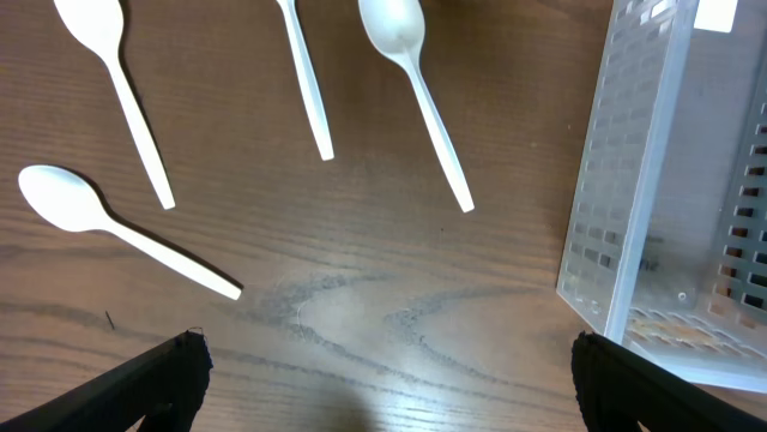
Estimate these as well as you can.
(1) For the white container at [662, 282] to end up at the white plastic spoon at [60, 193], does it shift right or left?
Solution: left
(2) Would a 20 cm forward shift leave the gripper's fingertips beyond the white container at [662, 282]? Return a boolean.
Solution: true
(3) Would moving the gripper ahead by 10 cm leave its fingertips short of the white plastic spoon at [60, 193]? Return a boolean.
Solution: true
